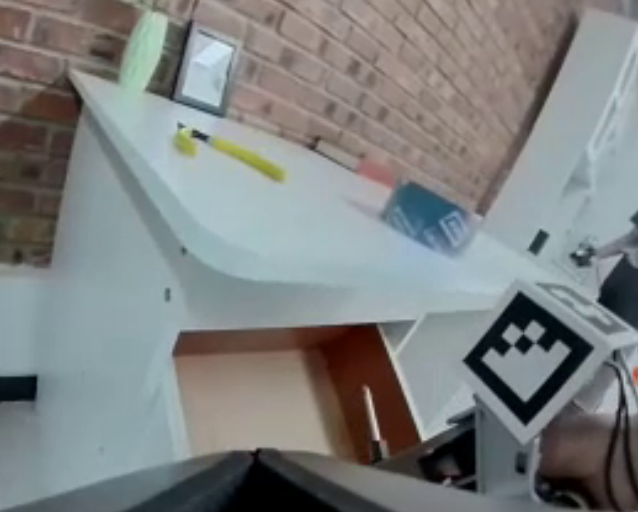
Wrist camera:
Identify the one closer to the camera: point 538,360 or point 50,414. The nearer one is point 538,360.
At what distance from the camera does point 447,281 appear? Somewhere near 0.253 m.
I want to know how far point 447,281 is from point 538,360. They're about 0.091 m apart.
